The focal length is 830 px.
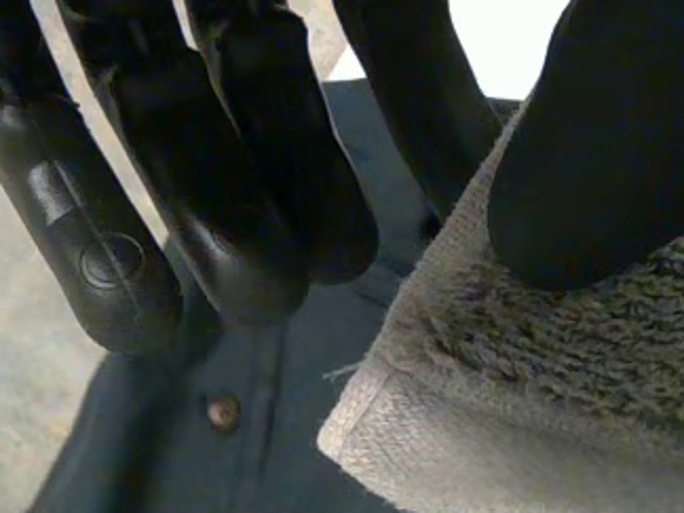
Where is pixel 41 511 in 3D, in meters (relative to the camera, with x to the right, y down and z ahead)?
(-0.131, 0.111, 0.351)

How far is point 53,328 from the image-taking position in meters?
0.587

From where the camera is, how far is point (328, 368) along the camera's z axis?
28.4 centimetres

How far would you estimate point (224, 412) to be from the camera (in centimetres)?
31.3

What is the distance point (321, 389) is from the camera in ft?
0.936

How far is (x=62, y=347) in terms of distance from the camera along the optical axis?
23.28 inches

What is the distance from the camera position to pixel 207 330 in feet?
1.041

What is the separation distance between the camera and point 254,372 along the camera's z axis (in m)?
0.308

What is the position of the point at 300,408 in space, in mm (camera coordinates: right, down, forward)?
(-15, 54, 292)

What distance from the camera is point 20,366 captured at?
1.918ft

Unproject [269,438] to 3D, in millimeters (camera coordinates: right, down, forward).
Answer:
(-27, 67, 302)

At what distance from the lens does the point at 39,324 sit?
583 millimetres

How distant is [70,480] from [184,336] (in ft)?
0.252
